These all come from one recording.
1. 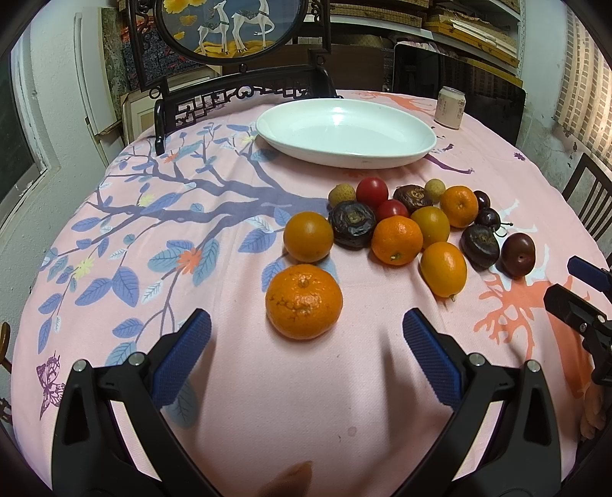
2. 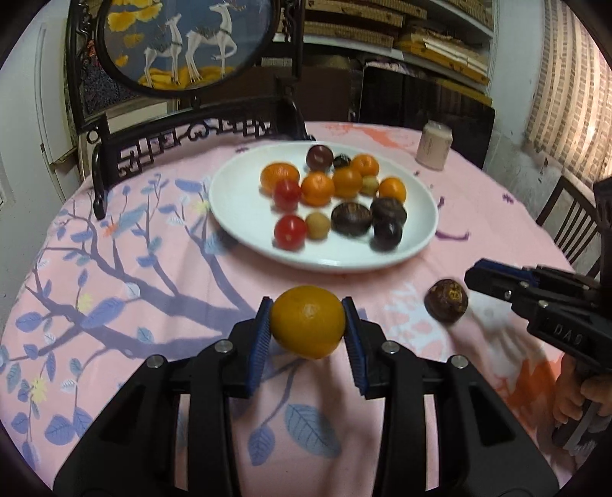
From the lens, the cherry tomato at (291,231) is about 19.2 centimeters away.
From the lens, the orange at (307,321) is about 9.9 centimeters away.
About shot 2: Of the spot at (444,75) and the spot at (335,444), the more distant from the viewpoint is the spot at (444,75).
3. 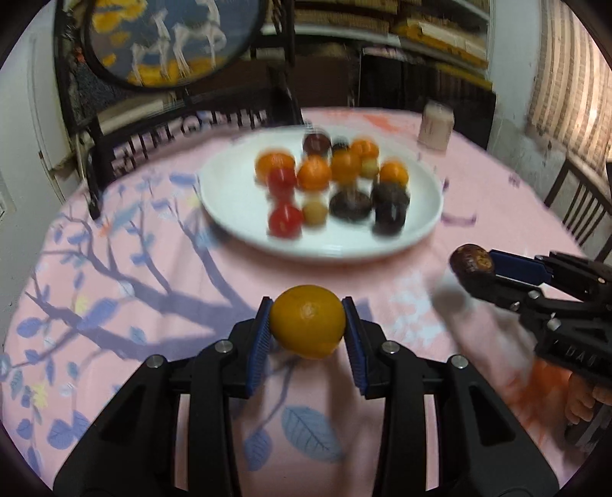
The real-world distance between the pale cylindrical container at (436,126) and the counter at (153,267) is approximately 47.8 centimeters.
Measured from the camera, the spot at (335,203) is 20.8 centimeters away.
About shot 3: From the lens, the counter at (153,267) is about 17.6 centimeters away.
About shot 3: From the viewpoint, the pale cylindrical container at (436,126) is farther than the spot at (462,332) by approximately 20.7 centimeters.
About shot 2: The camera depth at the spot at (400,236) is 20.3 centimeters.
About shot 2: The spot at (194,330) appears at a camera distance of 14.6 centimeters.
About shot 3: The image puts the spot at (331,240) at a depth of 19.7 centimeters.
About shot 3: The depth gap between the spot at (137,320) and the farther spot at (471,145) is 30.2 centimeters.
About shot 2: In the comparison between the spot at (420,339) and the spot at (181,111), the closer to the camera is the spot at (420,339).
